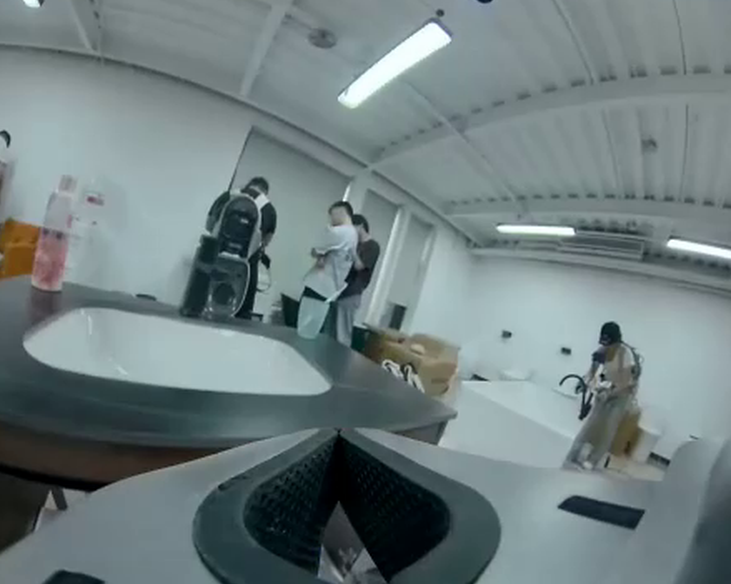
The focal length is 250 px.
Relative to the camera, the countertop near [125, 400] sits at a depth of 0.15 metres.
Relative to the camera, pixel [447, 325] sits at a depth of 4.93 metres.
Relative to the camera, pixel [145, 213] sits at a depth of 1.98 metres.
